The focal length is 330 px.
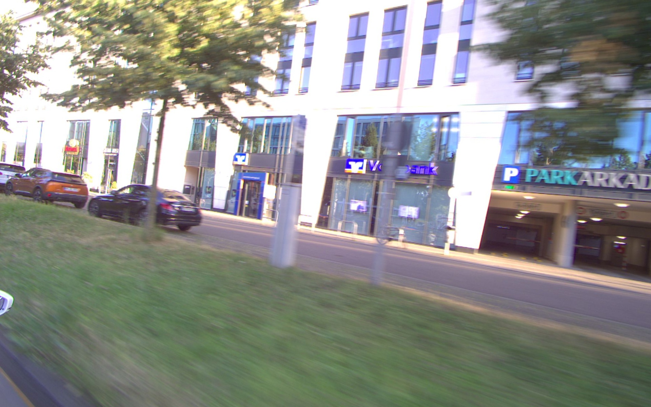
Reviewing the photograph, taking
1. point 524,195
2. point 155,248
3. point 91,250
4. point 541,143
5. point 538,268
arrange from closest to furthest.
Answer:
point 541,143
point 91,250
point 155,248
point 538,268
point 524,195

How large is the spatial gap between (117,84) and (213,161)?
20252mm

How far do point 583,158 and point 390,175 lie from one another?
327cm

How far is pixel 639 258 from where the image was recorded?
2456 centimetres

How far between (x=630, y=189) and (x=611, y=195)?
0.67 metres

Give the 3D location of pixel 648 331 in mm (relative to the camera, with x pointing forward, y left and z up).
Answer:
(6200, -5949, -2116)

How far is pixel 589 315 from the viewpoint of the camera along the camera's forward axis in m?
6.95

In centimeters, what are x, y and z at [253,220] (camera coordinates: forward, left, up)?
(2161, 475, -47)

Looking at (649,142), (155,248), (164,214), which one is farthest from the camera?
(164,214)

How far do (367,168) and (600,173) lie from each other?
10761 millimetres

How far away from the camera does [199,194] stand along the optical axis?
2591cm

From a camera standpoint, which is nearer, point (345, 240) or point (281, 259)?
point (281, 259)

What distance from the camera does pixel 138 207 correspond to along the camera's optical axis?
11.0 meters

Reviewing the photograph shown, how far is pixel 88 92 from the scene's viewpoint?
603cm

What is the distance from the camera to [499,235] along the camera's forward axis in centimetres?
4589

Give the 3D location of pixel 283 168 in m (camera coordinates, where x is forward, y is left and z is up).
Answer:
(22.41, 2.94, 2.85)

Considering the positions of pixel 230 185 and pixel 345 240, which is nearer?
pixel 345 240

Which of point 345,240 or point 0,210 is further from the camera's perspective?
point 345,240

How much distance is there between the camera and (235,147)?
24.5 metres

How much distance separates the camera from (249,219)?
70.9 ft

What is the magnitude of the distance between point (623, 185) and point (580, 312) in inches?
406

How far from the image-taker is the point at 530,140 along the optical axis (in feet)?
14.5

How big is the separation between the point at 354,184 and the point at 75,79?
15797mm
